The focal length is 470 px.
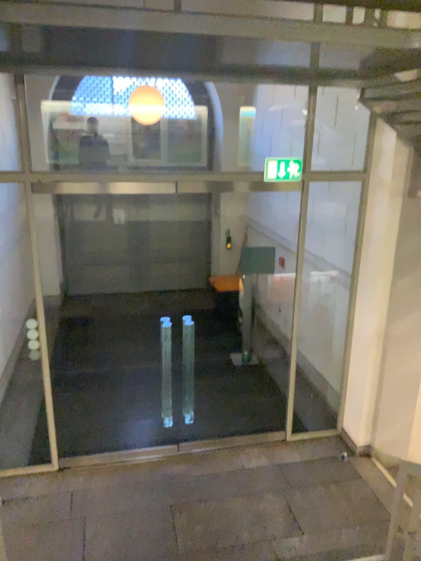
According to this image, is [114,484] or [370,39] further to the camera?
[114,484]

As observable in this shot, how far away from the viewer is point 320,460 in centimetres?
498

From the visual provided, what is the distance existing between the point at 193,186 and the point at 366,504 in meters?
3.41

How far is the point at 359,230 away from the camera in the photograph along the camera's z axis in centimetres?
472

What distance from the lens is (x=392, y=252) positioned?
14.7 feet

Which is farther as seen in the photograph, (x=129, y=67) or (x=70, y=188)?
(x=70, y=188)

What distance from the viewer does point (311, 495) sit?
14.8 feet

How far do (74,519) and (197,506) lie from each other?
1.11 meters

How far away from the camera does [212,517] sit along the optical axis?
4.25 meters

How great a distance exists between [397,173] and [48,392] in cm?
390

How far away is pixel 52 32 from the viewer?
2320mm

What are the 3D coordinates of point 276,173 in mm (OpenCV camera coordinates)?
(636, -966, 4484)

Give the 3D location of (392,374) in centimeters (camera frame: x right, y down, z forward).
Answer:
(187, 103, 480)

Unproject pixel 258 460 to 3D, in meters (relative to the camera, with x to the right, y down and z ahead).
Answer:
(0.52, 1.97, 4.97)

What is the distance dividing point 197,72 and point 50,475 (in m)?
4.01

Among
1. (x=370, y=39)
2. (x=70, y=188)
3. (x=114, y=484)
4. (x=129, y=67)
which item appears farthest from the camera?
(x=114, y=484)

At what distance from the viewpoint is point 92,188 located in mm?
4230

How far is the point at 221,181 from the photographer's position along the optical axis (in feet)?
14.9

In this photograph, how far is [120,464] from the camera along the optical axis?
16.0ft

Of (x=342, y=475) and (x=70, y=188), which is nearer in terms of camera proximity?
(x=70, y=188)

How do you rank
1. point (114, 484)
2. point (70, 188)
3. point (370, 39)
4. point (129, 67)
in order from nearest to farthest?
point (370, 39) → point (129, 67) → point (70, 188) → point (114, 484)

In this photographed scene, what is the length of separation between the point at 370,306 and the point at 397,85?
7.08 ft

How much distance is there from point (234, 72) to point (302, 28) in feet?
2.39
